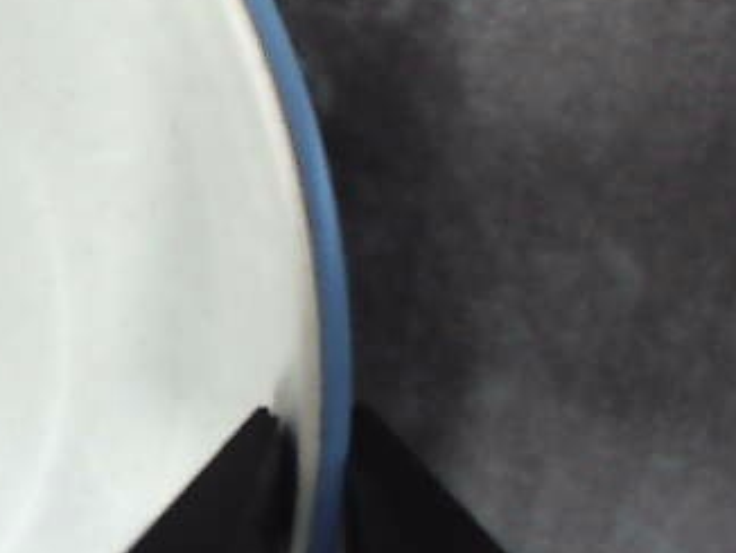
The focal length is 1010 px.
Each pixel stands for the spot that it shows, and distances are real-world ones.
| pixel (391, 3) ↔ pixel (371, 294) distance | 0.041 meters. |
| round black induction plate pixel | No round black induction plate in this image. |
| pixel (696, 123) depth estimate | 0.132 meters. |
| blue plate pixel | (319, 271) |
